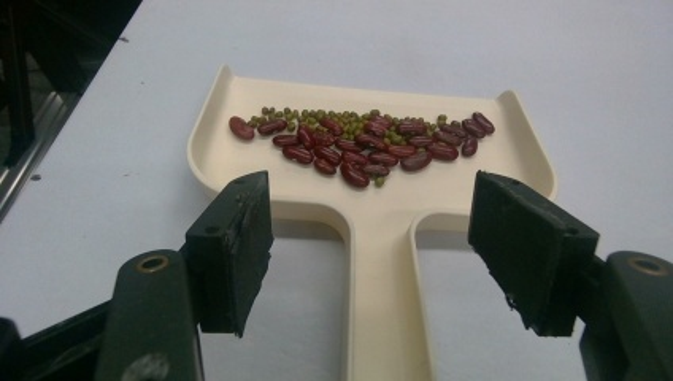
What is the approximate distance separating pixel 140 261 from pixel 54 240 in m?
0.11

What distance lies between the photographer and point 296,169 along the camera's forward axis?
180mm

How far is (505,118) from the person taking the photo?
8.69 inches

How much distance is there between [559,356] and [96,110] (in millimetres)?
256

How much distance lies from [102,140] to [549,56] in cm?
32.4

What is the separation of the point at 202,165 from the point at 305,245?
0.07 m

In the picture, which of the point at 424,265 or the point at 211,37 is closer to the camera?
the point at 424,265

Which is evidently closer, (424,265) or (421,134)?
(424,265)

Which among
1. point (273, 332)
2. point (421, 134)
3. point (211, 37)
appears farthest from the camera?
point (211, 37)

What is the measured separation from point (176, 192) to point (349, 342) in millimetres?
105

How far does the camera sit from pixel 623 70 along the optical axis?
275 millimetres

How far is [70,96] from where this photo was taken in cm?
117.4

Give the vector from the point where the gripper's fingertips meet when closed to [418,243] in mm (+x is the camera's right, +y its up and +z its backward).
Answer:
(28, -17, -45)

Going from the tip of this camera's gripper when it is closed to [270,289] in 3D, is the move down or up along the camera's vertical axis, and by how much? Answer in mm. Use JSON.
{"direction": "down", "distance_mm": 32}

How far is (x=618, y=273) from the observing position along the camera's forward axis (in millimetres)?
61

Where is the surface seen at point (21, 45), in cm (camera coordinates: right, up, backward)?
(-88.8, 41.0, -96.5)

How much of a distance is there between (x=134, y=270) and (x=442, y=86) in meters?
0.22

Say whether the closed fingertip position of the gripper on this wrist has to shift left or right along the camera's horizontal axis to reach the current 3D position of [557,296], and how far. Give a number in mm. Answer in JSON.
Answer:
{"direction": "right", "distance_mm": 37}

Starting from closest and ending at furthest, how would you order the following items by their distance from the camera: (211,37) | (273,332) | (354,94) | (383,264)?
1. (273,332)
2. (383,264)
3. (354,94)
4. (211,37)

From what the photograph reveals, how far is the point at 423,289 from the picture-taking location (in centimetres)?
14.0

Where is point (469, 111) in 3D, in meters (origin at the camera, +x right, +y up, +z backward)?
(0.085, 0.051, -0.222)

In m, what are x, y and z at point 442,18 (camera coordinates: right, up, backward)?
(0.093, 0.152, -0.302)

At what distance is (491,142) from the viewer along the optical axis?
20.6 centimetres

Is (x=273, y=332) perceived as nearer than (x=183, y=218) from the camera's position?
Yes

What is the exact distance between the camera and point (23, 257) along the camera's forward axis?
13.8 cm

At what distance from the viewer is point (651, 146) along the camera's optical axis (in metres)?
0.22

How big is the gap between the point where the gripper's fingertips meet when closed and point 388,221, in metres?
0.05
